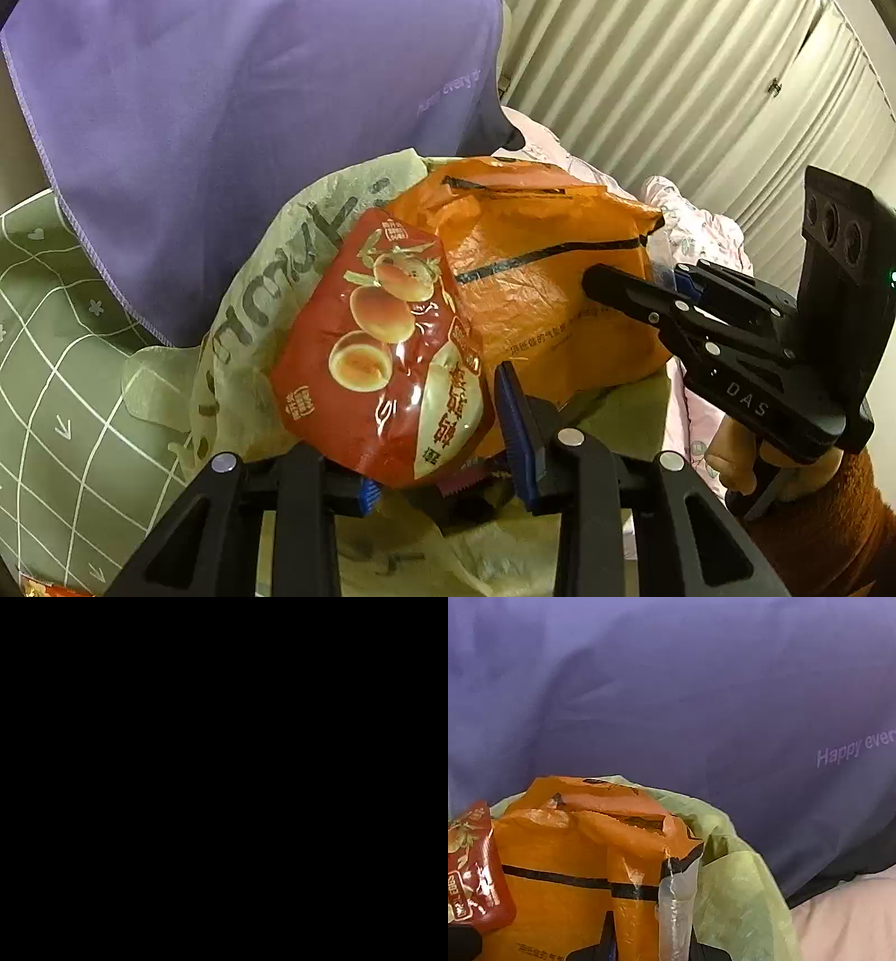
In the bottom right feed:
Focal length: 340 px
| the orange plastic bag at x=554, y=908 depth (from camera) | 0.115 m |
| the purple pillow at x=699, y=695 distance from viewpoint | 0.330 m |
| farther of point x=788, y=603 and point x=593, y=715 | point x=788, y=603 |
